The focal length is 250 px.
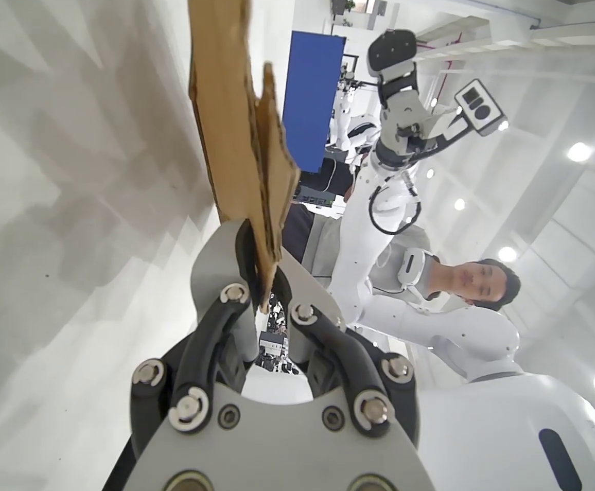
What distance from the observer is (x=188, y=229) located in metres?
0.22

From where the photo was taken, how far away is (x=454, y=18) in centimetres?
584.5

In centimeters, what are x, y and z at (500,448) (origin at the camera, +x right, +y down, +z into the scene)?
(23.9, 23.8, 27.8)

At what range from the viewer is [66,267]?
10.1cm

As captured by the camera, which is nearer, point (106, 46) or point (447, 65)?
point (106, 46)

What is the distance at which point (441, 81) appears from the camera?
6706 millimetres

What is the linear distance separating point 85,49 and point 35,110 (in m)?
0.04

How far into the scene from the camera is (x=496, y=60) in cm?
499.6

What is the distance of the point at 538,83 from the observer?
12.814ft

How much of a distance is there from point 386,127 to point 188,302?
1.091 ft

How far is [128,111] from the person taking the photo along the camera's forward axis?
0.12m

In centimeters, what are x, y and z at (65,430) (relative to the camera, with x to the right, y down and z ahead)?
(-12.2, 9.8, 11.1)

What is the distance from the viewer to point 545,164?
3696 mm

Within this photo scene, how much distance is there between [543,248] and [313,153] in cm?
429.5

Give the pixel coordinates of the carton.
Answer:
(231,122)

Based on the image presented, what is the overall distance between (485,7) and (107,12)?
7.55 meters

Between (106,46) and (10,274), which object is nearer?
(10,274)
